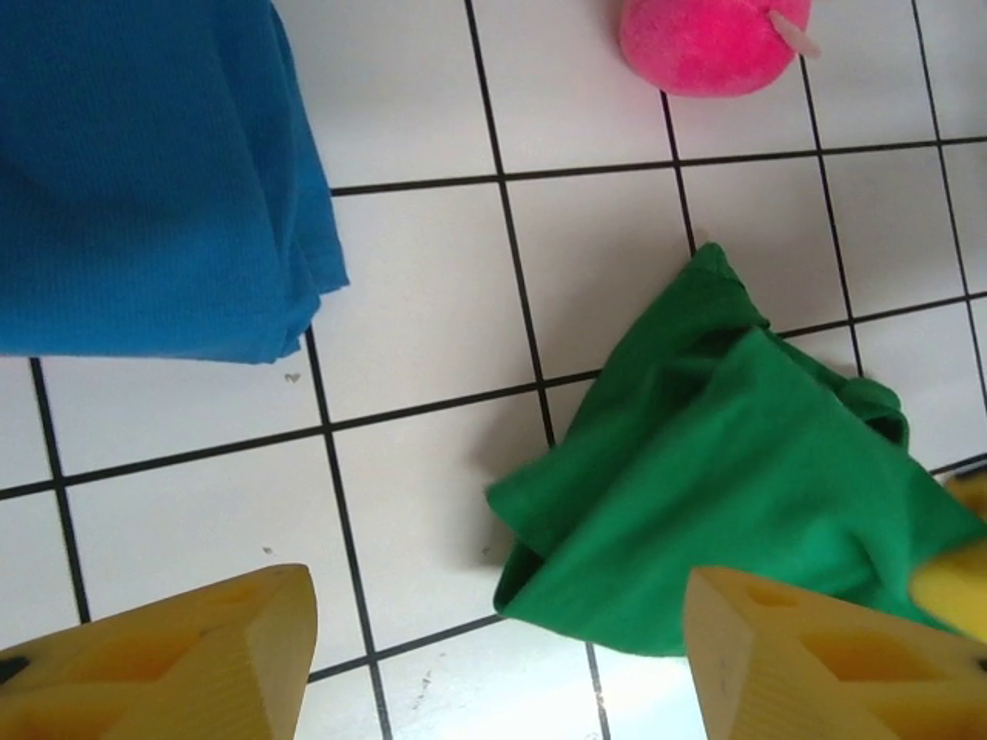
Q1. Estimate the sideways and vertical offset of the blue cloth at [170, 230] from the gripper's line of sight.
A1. Left by 10.1 cm; up by 2.9 cm.

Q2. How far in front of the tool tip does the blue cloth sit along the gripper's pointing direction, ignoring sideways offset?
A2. Around 11.8 cm.

